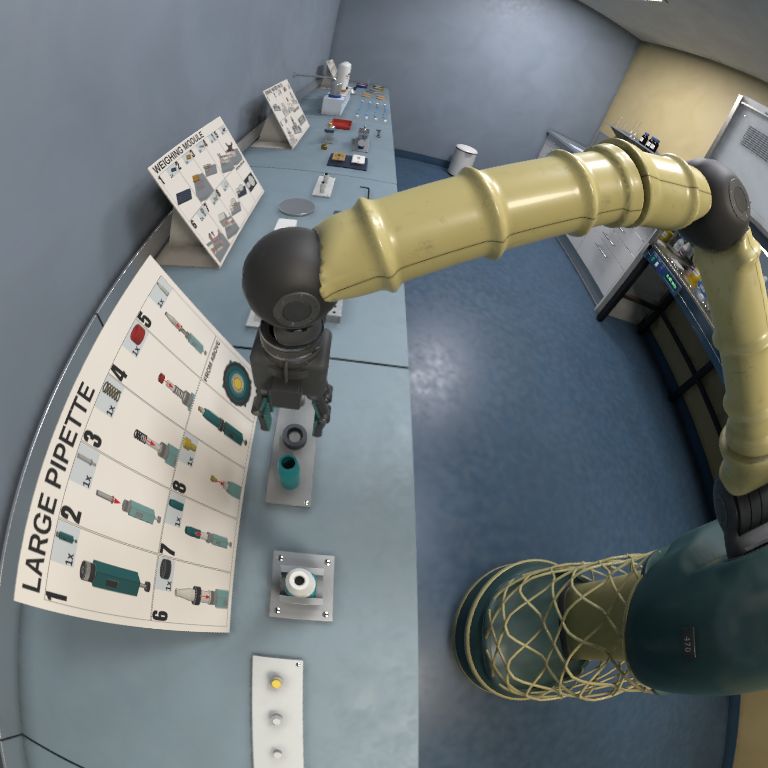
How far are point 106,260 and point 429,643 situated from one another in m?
1.507

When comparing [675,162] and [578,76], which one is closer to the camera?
[675,162]

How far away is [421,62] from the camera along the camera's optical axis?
2.537m

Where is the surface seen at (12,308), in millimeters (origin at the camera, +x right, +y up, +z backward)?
(-562, 114, -312)

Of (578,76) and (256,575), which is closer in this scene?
(256,575)

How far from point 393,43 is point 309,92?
131.3cm

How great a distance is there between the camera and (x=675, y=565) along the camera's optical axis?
0.472m

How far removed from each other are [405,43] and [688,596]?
427.4 centimetres

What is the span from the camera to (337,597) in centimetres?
43.7

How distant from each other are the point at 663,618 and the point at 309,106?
282.8 cm

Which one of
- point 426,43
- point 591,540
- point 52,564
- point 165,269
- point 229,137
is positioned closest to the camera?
point 52,564

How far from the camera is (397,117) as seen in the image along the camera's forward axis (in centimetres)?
308.7

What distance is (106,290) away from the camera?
0.580m

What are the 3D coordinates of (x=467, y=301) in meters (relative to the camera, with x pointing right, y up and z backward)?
(0.526, 0.520, -2.145)

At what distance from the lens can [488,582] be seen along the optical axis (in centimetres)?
108.0

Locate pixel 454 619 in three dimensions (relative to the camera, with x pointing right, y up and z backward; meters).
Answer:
(0.261, -0.872, -1.092)

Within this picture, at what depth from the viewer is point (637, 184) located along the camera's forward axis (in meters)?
0.220

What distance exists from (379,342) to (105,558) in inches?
23.69

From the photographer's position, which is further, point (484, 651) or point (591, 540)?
point (591, 540)

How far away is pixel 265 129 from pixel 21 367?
1.396 meters

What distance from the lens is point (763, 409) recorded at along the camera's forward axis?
0.937 feet

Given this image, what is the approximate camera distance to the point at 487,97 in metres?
2.817

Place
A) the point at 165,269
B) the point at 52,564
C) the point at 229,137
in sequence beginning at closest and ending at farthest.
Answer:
the point at 52,564 → the point at 165,269 → the point at 229,137
